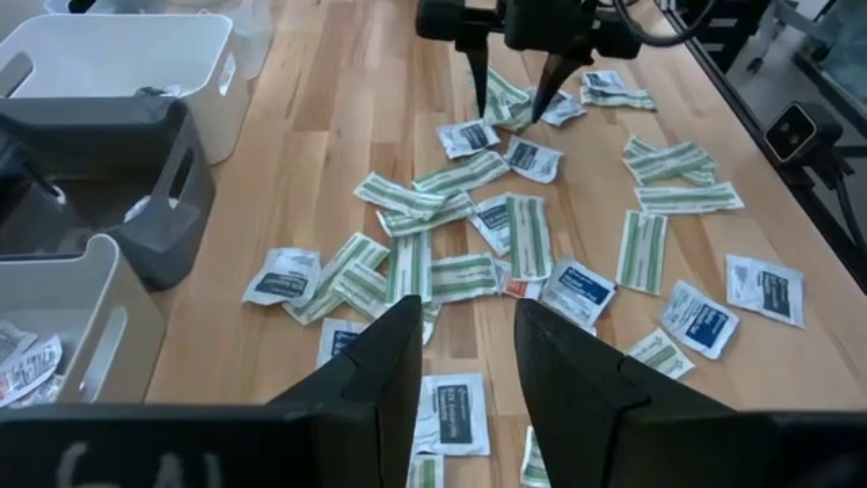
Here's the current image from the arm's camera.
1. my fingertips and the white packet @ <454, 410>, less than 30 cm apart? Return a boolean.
True
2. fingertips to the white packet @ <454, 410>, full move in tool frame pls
Right: 0.1 cm / down: 13.9 cm / forward: 13.3 cm
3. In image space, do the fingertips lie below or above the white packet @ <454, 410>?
Above
